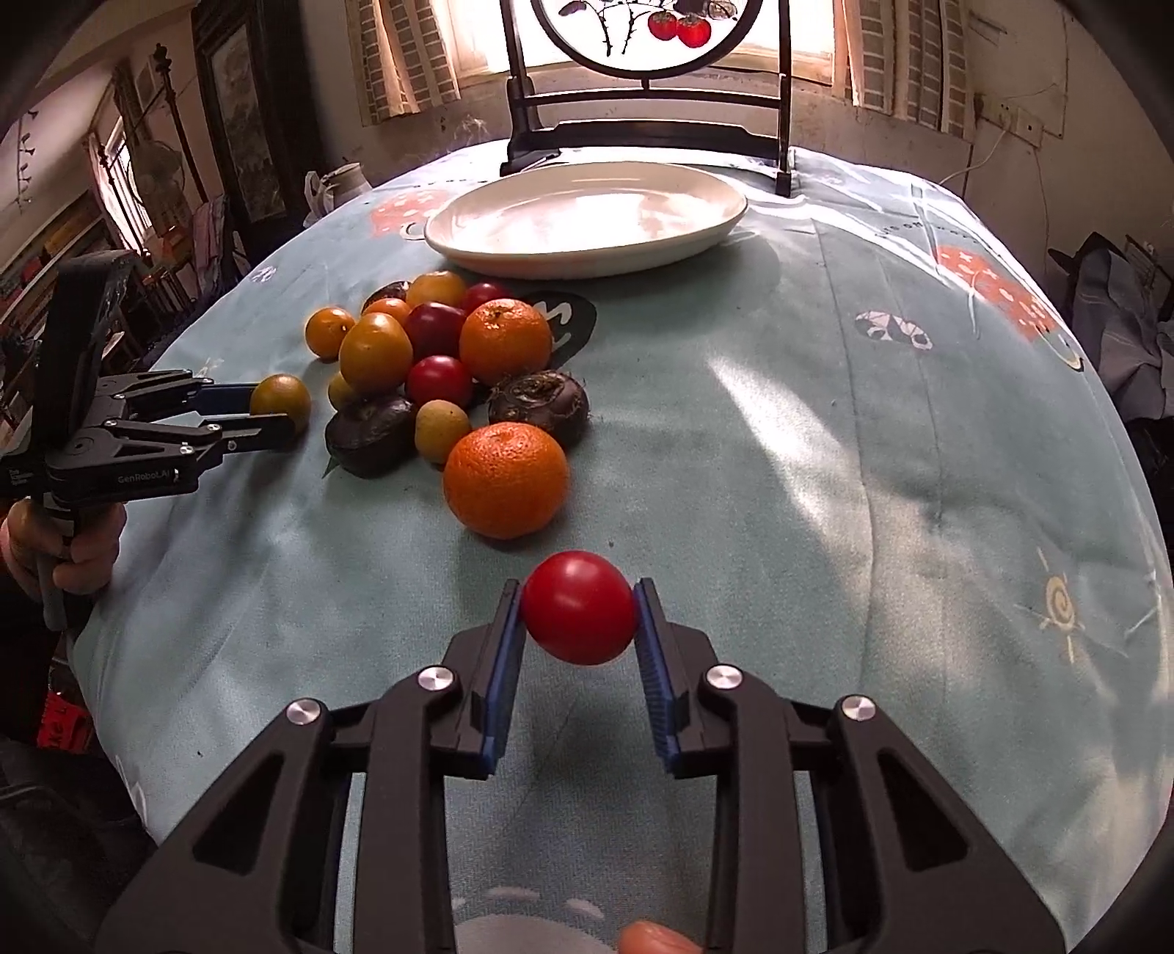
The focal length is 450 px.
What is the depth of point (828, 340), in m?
0.206
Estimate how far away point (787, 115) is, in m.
0.344
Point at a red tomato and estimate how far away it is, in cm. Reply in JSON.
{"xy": [577, 601], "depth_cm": 9.9}
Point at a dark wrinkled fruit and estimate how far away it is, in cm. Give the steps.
Location: (548, 398)
Opposite edges: (496, 387), (588, 418)
Size in the image = √((588 − 496)² + (418 − 387)²) = 97 px
Physical size ≈ 4.2 cm
Depth = focal length × physical size / size in the image = 450 × 4.2 / 97 = 19.5 cm
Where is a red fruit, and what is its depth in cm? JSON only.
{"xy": [434, 379], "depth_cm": 19.5}
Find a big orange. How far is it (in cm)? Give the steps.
Location: (507, 475)
Opposite edges: (446, 500), (566, 460)
Size in the image = √((566 − 446)² + (500 − 460)²) = 126 px
Physical size ≈ 4.4 cm
Depth = focal length × physical size / size in the image = 450 × 4.4 / 126 = 15.7 cm
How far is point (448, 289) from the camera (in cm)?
24.7
